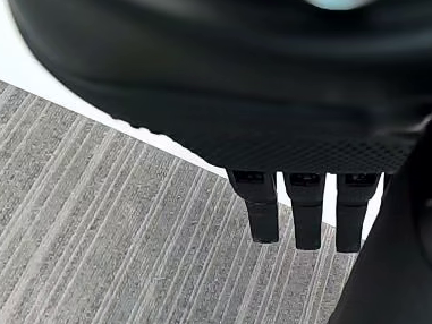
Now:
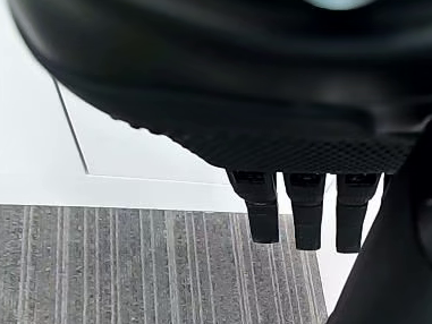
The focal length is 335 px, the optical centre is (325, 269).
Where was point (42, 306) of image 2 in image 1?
[154, 239]
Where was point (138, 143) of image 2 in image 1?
hidden
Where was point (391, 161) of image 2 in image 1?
on the gripper
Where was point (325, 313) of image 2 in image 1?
out of view
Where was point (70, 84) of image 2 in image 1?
on the gripper
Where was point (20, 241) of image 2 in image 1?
[161, 182]
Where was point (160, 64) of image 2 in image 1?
on the gripper
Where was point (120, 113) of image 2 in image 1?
on the gripper
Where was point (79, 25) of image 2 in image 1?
on the gripper
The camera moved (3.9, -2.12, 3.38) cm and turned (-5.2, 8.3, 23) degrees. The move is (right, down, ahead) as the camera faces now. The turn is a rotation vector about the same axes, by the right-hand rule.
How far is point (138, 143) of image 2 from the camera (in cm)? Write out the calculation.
Match in image 1: hidden, so can't triangulate
Estimated depth: about 44.5 cm
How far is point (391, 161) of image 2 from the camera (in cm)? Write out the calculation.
Match in image 1: it moves with the camera, so can't triangulate
Estimated depth: about 7.1 cm
